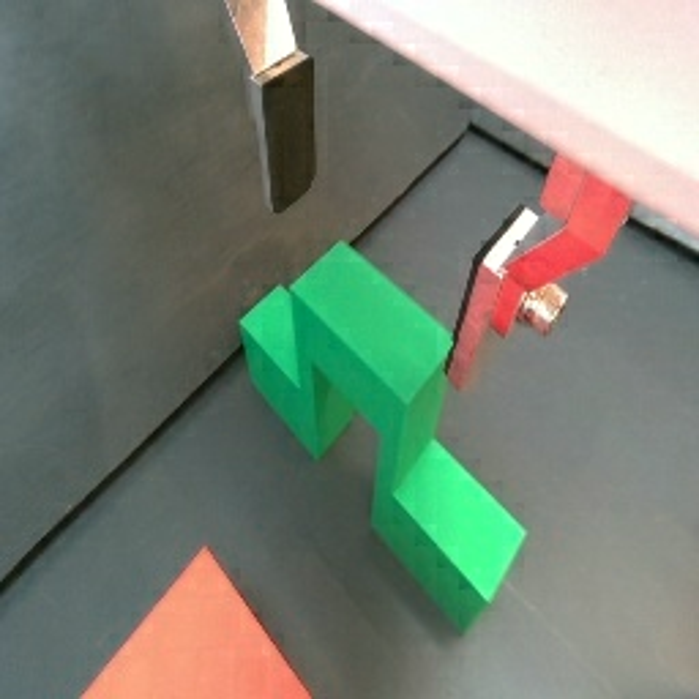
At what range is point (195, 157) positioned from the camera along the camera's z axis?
0.846ft

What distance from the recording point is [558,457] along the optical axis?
0.248 meters

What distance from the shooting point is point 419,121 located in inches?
14.25

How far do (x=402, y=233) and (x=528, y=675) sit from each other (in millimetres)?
237

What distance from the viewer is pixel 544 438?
25.4cm

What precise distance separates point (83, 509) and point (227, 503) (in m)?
0.080

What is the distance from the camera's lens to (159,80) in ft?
0.809

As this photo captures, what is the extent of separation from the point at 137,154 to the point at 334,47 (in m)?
0.157

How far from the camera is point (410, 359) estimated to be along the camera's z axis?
0.156 m

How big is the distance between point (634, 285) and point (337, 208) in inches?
8.88

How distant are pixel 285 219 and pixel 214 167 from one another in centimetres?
5.2

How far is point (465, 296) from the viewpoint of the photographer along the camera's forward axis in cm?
12.6

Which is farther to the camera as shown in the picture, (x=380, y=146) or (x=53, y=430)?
(x=380, y=146)

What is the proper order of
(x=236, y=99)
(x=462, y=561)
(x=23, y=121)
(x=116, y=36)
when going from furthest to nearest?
(x=236, y=99) > (x=116, y=36) > (x=23, y=121) > (x=462, y=561)

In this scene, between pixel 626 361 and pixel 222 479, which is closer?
pixel 222 479

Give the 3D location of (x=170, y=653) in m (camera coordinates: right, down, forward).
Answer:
(-0.061, 0.081, 0.151)

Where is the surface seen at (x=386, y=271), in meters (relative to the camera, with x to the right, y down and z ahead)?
(0.034, -0.045, 0.321)

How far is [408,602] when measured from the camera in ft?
0.693

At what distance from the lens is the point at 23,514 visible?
210 millimetres

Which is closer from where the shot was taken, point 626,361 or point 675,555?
point 675,555

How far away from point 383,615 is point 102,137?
23.9cm

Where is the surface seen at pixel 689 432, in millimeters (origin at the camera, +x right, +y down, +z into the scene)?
(211, 36, 256)

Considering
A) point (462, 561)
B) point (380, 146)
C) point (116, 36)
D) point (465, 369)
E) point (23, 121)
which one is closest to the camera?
point (465, 369)
